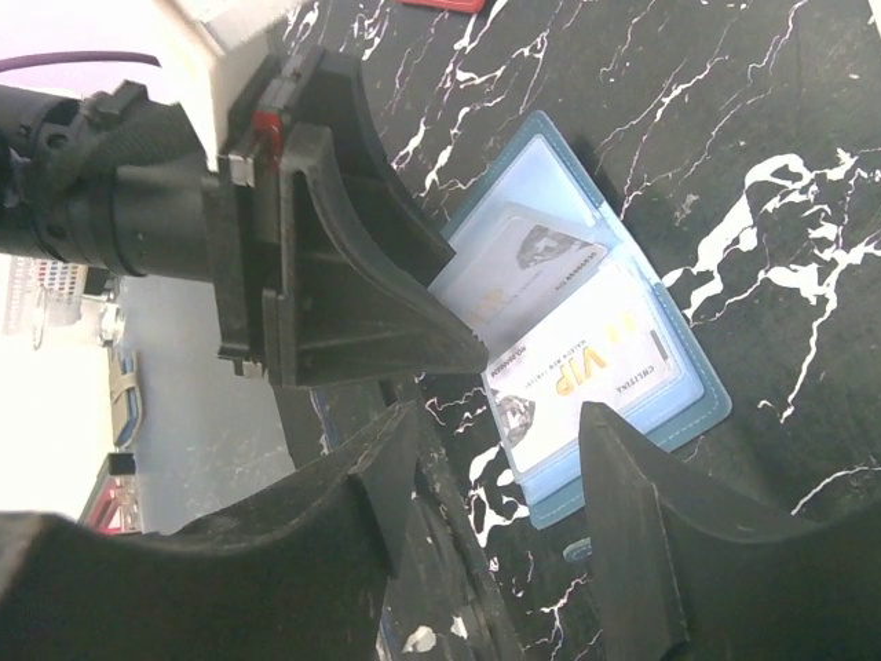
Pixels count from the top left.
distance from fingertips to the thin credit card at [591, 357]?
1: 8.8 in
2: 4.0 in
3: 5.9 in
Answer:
2
